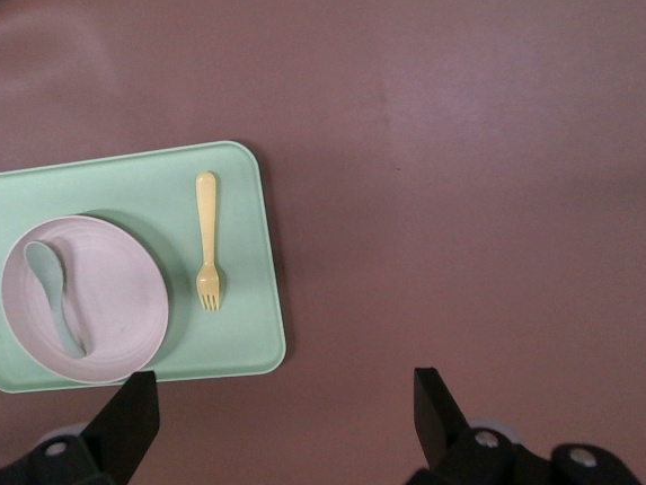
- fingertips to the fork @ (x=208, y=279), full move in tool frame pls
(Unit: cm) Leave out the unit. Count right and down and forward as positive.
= (-10.6, 4.9, 32.4)
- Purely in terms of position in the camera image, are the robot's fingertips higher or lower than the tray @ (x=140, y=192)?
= Lower
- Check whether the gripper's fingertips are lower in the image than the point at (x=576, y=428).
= No
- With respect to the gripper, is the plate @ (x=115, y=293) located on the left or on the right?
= left
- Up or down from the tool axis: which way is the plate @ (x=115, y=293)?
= down
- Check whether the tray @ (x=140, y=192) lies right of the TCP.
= No
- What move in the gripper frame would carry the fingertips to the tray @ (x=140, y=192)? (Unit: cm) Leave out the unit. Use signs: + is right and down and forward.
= (-18.0, -4.9, 32.9)
